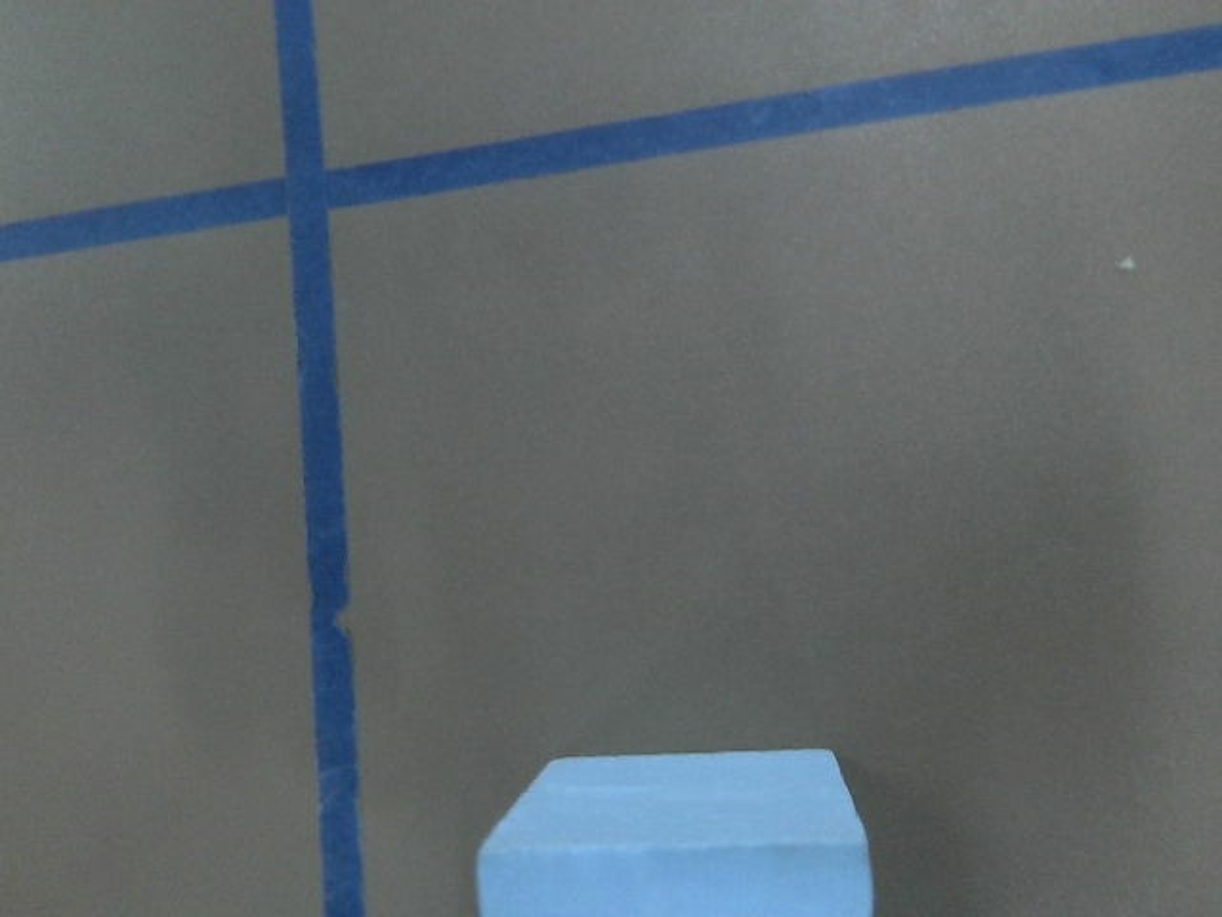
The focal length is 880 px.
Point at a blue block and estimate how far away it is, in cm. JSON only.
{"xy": [732, 831], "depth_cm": 13.6}
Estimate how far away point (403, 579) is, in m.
0.206
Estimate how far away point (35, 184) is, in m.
0.231
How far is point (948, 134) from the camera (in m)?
0.197
